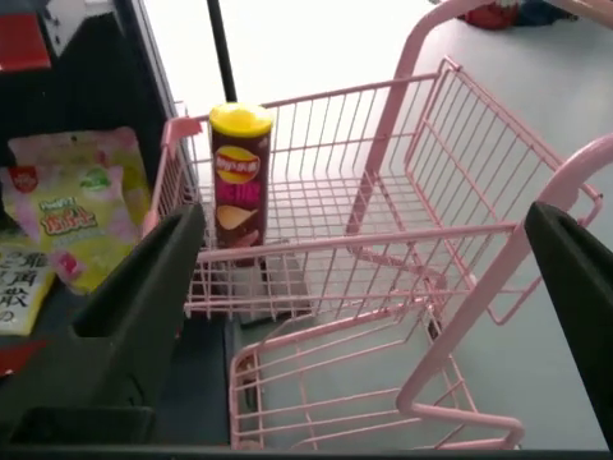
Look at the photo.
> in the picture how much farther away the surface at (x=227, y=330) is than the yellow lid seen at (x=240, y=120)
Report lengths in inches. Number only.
24.9
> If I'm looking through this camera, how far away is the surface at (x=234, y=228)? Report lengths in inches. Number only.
20.6
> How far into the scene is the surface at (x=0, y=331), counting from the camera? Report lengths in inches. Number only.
24.5
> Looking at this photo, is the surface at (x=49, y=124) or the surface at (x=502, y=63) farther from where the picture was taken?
surface at (x=502, y=63)
